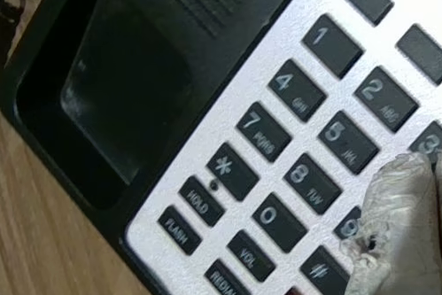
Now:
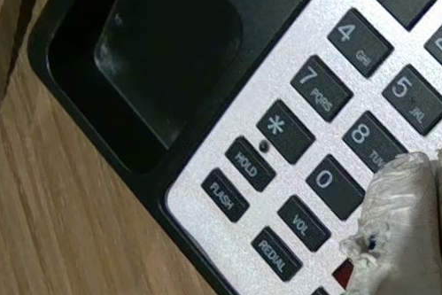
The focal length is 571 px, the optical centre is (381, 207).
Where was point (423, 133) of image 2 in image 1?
[355, 173]
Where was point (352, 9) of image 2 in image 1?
[289, 60]
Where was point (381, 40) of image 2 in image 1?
[316, 88]
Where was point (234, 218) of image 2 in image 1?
[188, 251]
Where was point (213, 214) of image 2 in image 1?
[169, 248]
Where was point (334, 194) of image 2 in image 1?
[278, 229]
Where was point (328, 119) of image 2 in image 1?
[270, 160]
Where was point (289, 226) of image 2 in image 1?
[238, 258]
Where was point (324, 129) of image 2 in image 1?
[267, 169]
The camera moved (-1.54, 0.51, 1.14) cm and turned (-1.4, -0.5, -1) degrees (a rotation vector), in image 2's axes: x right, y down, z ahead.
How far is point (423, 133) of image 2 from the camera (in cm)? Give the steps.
Same point in image 1: (355, 173)
Lens distortion: small
Without the rotation = (355, 173) rotated by (1.4, 0.5, 1) degrees = (361, 159)
Parallax in x = 361 - 423 = -62 px
Pixels from centre = 361 - 381 = -20 px
Depth = (focal length * move right - pixels from centre * move ahead) / parallax = (571 * (-1.54) - (-20) * 1.14) / (-62) = (-879.34 - (-22.8)) / (-62) = -856.54 / (-62) = 13.8 cm
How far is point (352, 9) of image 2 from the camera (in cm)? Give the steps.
Same point in image 1: (289, 60)
Lens distortion: small
Without the rotation = (289, 60) rotated by (1.4, 0.5, 1) degrees = (296, 44)
Parallax in x = 296 - 352 = -56 px
Pixels from centre = 296 - 381 = -85 px
Depth = (focal length * move right - pixels from centre * move ahead) / parallax = (571 * (-1.54) - (-85) * 1.14) / (-56) = (-879.34 - (-96.9)) / (-56) = -782.44 / (-56) = 14.0 cm
